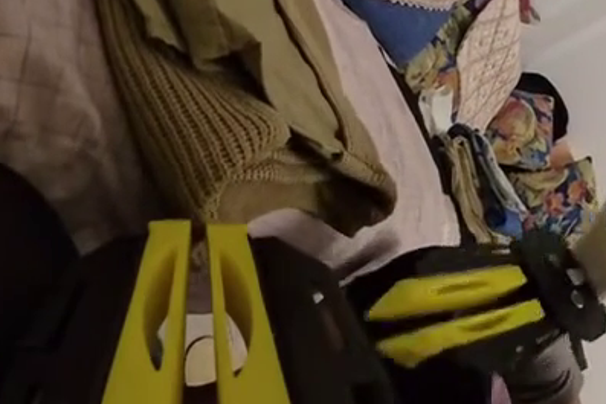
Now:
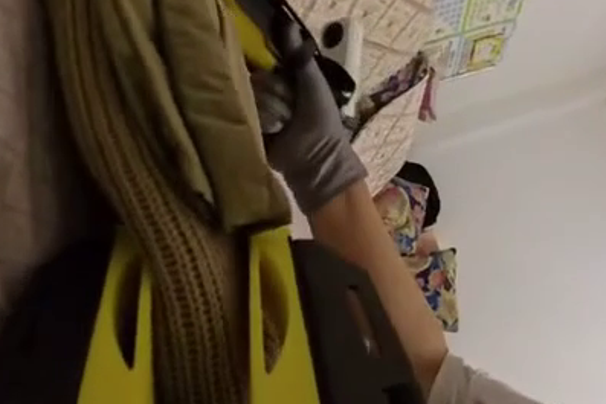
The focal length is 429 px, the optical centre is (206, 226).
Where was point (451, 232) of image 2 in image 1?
[582, 141]
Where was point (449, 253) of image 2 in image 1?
[585, 163]
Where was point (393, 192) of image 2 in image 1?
[516, 106]
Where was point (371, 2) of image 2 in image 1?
out of view
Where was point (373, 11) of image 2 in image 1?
out of view
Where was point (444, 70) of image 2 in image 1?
out of view
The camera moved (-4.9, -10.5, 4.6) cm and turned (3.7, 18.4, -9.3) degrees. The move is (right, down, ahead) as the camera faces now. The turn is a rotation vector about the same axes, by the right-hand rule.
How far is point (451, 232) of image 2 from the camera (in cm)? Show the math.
In image 1: (582, 141)
Lens distortion: too large to triangulate
Estimated depth ≈ 306.7 cm
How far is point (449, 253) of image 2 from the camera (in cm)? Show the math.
In image 1: (585, 163)
Lens distortion: too large to triangulate
Estimated depth ≈ 278.2 cm
